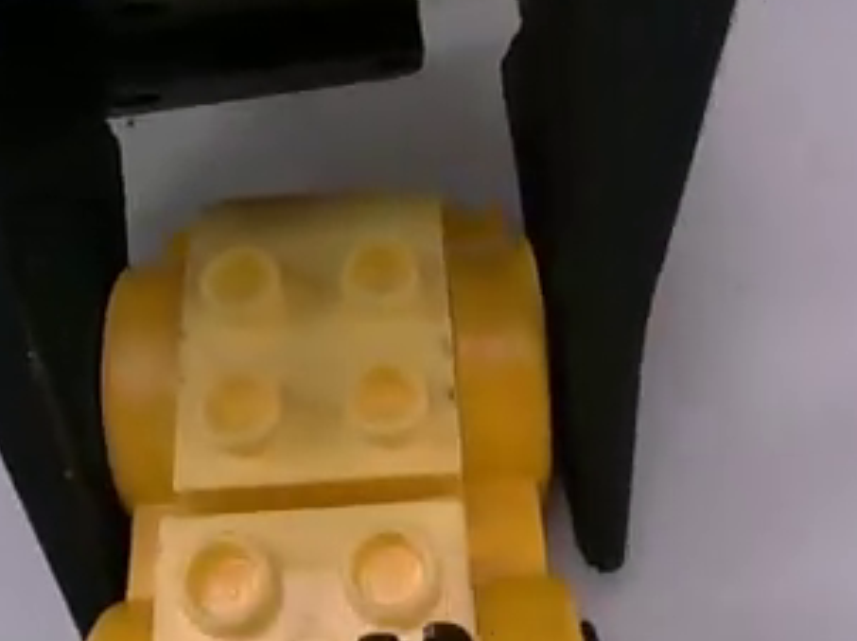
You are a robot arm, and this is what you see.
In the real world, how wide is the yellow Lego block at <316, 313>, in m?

0.030 metres

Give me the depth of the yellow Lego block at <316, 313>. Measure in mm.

126 millimetres

